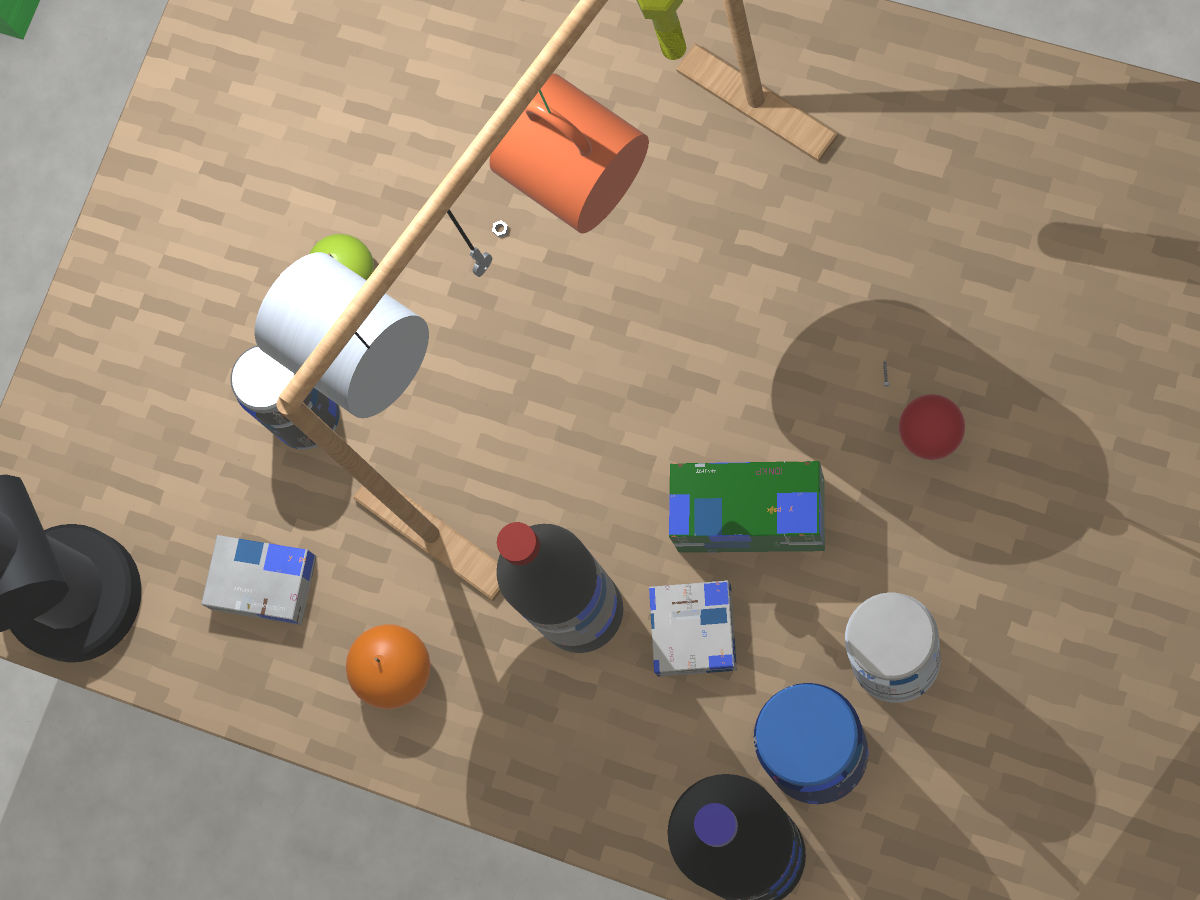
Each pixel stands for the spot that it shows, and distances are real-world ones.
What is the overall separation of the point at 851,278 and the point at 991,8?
3.083ft

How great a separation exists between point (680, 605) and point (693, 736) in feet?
0.370

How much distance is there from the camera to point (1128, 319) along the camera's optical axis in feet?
6.681

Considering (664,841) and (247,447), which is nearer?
(664,841)

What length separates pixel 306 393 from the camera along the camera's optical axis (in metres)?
1.637

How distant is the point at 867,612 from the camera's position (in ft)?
6.168

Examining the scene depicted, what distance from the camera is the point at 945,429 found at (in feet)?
6.509

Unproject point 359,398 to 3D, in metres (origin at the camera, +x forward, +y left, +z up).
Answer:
(1.733, 0.178, 0.038)

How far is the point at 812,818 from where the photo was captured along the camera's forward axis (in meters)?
1.976

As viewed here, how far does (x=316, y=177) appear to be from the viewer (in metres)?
2.186

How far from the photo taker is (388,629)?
6.609 feet

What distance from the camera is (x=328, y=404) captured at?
2.085 meters

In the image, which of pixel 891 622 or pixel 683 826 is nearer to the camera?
pixel 683 826

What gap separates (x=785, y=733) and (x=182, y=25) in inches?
36.22

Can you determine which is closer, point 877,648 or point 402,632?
point 877,648

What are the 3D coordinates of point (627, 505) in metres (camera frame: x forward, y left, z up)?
(2.065, -0.024, -0.049)

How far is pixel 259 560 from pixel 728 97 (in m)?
0.594
